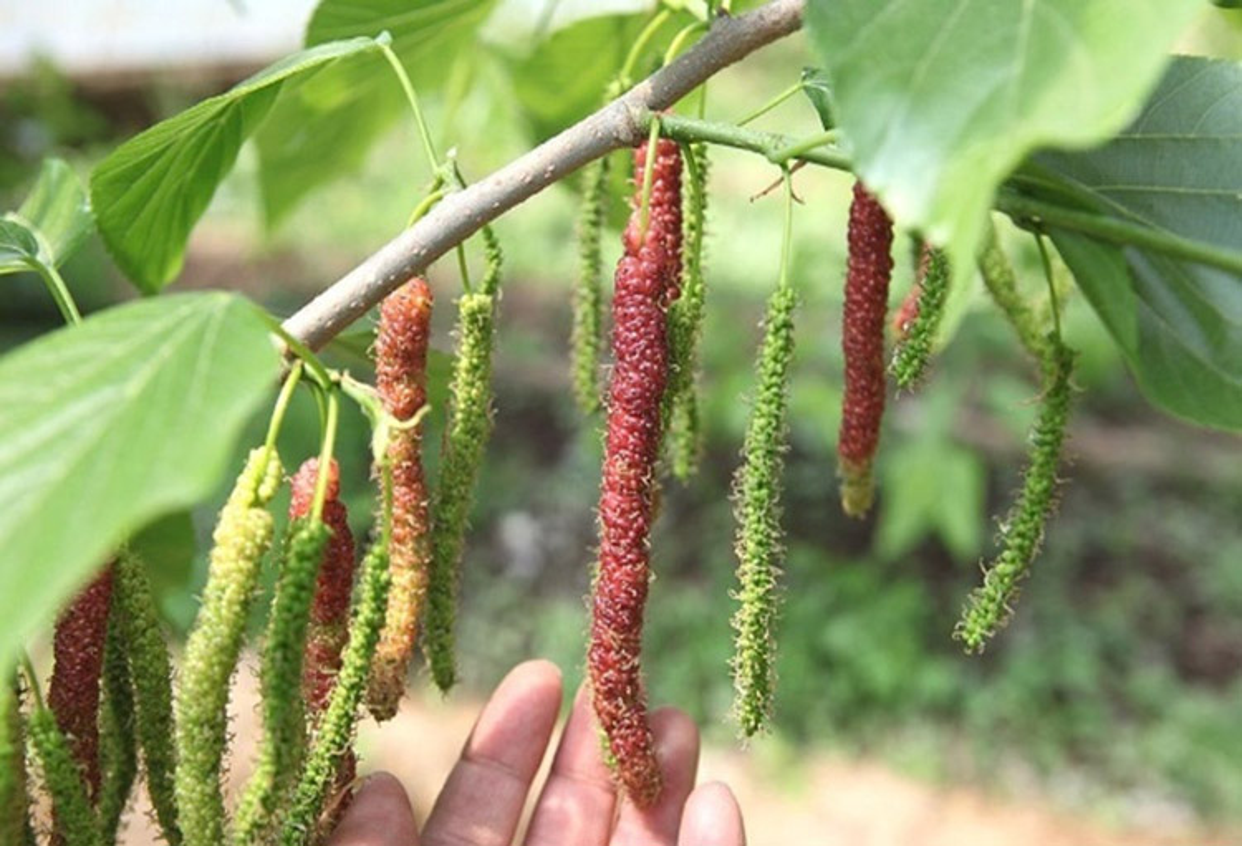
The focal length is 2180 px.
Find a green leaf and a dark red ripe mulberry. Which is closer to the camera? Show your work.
Green leaf: at (187, 168), depth: about 49.5 cm
Dark red ripe mulberry: at (633, 475), depth: about 41.9 cm
Compare the depths: 41.9 < 49.5
Answer: dark red ripe mulberry
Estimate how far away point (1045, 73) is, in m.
0.343
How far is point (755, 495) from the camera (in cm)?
42.6
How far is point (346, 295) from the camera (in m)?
0.434
